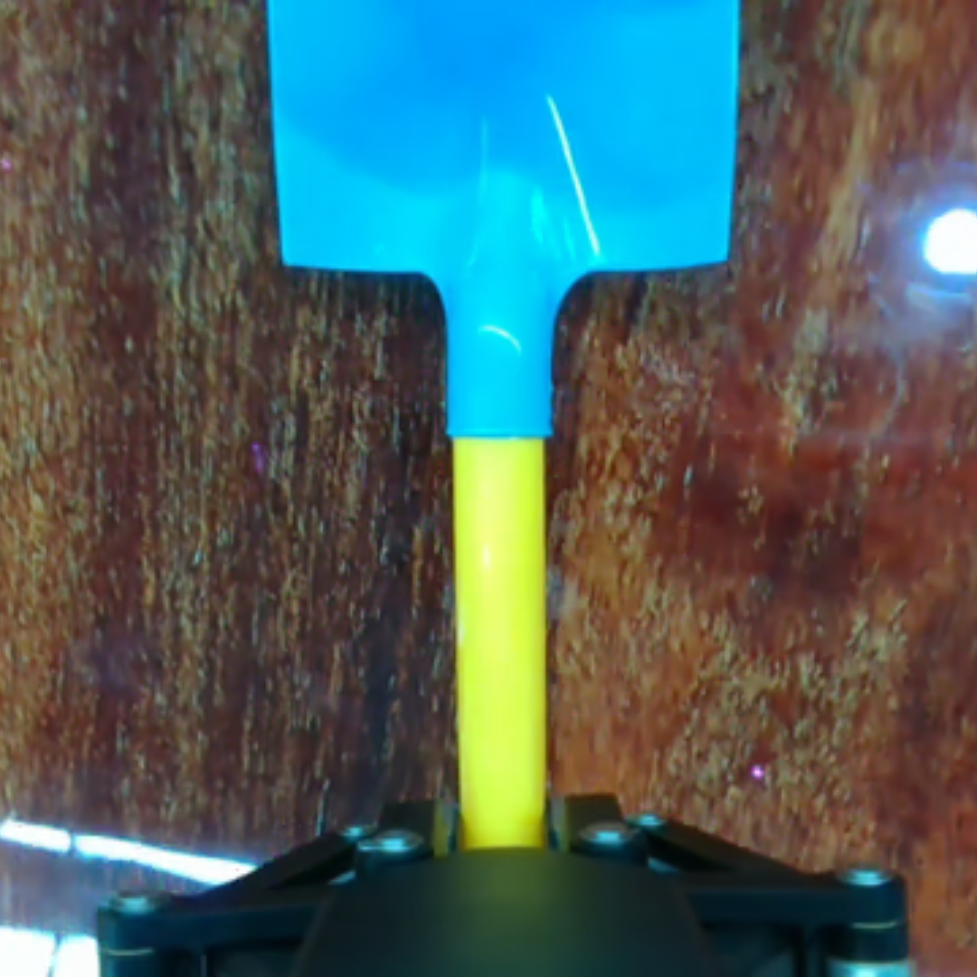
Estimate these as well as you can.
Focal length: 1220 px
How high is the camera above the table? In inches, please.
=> around 11.5 inches
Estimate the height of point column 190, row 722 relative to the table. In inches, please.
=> around 0.0 inches
